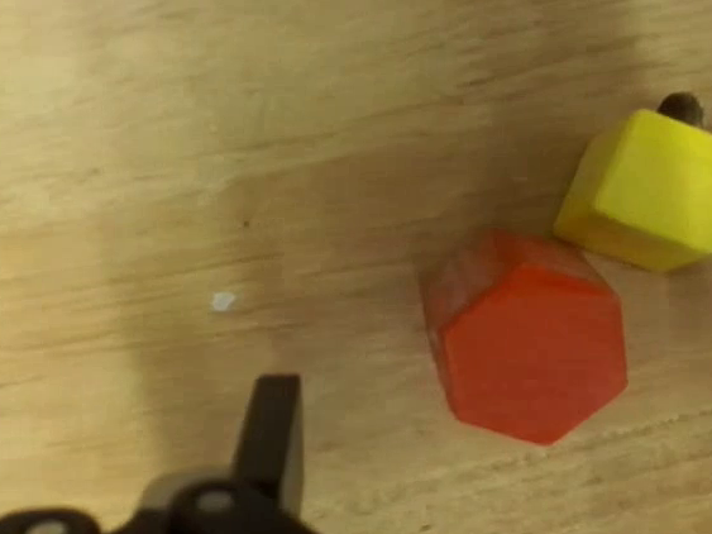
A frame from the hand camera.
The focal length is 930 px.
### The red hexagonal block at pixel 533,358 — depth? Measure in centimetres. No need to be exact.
Somewhere near 17 cm.

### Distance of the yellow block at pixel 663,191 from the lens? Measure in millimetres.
176 mm or so.

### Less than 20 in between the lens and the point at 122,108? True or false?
True

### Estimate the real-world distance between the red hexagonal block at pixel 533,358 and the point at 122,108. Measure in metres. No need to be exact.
Estimated: 0.09 m.

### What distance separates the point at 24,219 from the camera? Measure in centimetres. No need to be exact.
Roughly 19 cm from the viewpoint.

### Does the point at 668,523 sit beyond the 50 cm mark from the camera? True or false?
False

